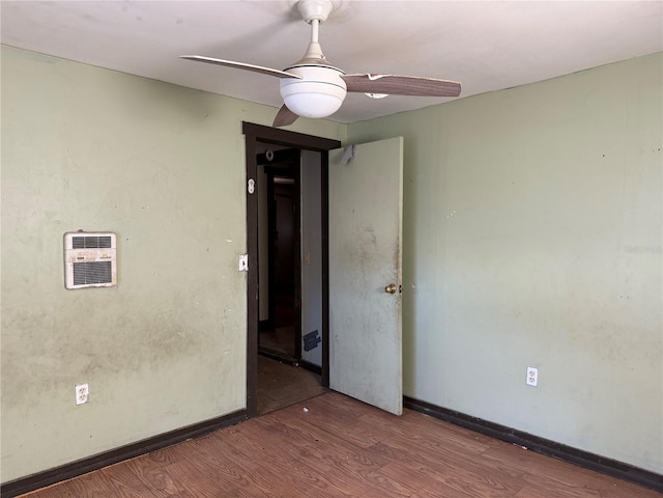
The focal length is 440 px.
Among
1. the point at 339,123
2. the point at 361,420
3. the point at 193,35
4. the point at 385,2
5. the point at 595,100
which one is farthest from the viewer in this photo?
the point at 339,123

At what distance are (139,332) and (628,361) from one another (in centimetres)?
274

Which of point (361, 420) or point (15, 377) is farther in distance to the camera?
point (361, 420)

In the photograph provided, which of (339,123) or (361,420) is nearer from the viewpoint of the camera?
(361,420)

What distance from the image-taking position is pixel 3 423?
7.08ft

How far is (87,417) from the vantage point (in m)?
2.41

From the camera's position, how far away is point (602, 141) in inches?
93.6

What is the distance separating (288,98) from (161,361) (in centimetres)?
184

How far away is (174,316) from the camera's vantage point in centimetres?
273

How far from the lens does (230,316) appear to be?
299cm

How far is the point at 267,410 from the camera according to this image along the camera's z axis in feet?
10.6

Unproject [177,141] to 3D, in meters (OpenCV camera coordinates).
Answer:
(-0.96, -0.67, 2.71)

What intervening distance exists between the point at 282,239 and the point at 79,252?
6111 millimetres

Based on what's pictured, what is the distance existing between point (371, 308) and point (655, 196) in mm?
1871

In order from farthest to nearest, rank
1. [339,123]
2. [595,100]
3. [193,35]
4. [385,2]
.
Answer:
[339,123]
[595,100]
[193,35]
[385,2]

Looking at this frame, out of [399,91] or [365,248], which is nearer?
[399,91]

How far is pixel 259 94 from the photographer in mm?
2875

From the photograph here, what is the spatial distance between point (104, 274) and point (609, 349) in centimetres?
282

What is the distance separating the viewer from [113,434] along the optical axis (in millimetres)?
2504

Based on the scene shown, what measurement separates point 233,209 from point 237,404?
1357 mm

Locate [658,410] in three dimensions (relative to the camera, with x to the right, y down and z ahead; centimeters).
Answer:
(168, 83, 224)

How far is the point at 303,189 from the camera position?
4.29m

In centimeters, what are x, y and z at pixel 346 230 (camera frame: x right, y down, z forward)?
(12, -14, 345)
